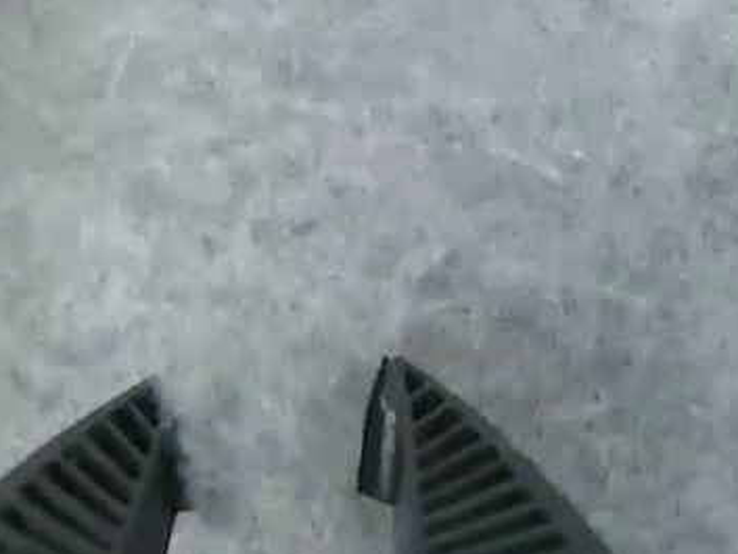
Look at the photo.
Is the point at (346, 444) or is the point at (130, 101) the farther one from the camera?
Answer:
the point at (130, 101)
Is the point at (536, 95) or is the point at (663, 417) the farther one from the camera?
Answer:
the point at (536, 95)
Is the point at (532, 371) or is the point at (504, 500) the farther one from the camera?
Answer:
the point at (532, 371)
Please compute the straight-line distance between the point at (130, 101) and the point at (536, 95).
Answer:
0.098 metres
Estimate how far from the lens the point at (210, 187) is.
Answer:
0.216 metres
how far between the point at (532, 371) and the point at (210, 187)
Answer:
0.083 metres
